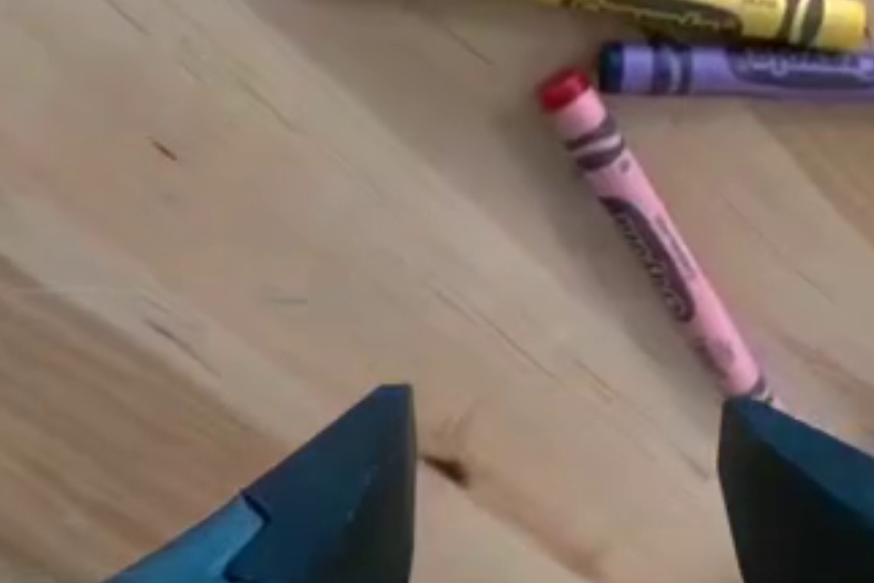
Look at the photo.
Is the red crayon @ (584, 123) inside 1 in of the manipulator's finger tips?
no
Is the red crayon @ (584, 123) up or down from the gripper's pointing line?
up
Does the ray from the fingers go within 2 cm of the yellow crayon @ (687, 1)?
no
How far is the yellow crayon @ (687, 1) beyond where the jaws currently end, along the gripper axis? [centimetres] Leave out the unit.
4.5
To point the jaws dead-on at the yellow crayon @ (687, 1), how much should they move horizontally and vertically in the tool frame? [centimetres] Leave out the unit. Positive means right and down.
[1.7, -4.8]
